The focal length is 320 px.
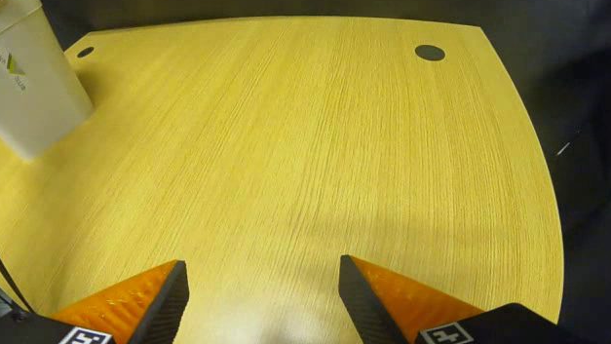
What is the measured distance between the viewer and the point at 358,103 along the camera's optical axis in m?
0.41

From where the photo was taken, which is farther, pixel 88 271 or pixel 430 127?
pixel 430 127

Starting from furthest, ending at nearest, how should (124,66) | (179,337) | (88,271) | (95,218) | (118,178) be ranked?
(124,66) > (118,178) > (95,218) > (88,271) > (179,337)

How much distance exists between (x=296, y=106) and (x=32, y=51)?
0.41 meters

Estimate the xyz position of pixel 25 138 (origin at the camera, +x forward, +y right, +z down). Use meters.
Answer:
(0.359, -0.454, -0.041)

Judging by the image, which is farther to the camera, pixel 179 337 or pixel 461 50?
pixel 461 50

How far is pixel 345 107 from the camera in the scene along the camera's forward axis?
412 millimetres

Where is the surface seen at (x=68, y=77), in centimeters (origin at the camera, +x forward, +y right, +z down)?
(37.3, -37.6, -15.9)

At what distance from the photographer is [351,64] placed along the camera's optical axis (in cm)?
47.1

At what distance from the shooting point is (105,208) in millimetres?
334

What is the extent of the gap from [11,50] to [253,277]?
470mm

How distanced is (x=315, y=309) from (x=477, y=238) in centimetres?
18.0

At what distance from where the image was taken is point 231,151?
379mm

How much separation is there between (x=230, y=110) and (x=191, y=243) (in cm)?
22.0

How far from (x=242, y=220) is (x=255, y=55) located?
0.35 meters

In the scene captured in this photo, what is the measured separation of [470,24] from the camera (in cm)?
51.5

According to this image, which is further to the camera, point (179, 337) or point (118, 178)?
point (118, 178)

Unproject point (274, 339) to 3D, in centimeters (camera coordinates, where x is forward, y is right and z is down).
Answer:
(24.7, -2.2, 17.5)

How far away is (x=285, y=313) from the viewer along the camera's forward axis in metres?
0.26

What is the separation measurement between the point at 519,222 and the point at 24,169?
72.6 centimetres

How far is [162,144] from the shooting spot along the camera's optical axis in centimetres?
39.5

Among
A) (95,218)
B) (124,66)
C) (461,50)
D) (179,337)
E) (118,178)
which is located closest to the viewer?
(179,337)

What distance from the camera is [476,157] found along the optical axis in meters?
0.34
